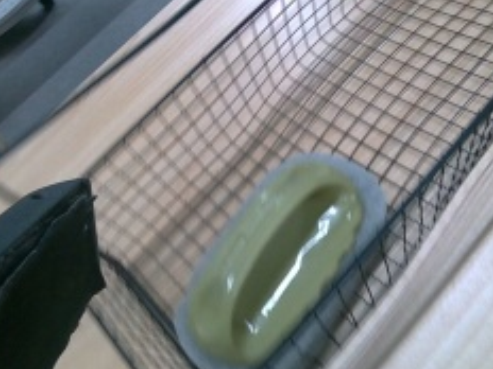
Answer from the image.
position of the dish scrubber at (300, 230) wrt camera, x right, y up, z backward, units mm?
(23, -30, -232)

